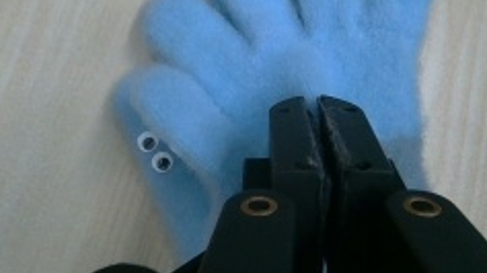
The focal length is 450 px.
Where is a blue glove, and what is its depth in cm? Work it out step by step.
Pixel: (298, 29)
Edge pixels: (125, 128), (419, 42)
Size in the image = sqrt((419 - 125)**2 + (128 - 42)**2) = 306 px
Physical size ~ 9.3 cm
Distance from the camera = focal length * physical size / size in the image = 450 * 9.3 / 306 = 13.7 cm
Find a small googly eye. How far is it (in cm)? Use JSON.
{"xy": [163, 161], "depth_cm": 11.1}
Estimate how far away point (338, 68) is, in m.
0.129
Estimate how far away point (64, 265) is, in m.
0.116
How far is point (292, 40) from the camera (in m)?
0.128
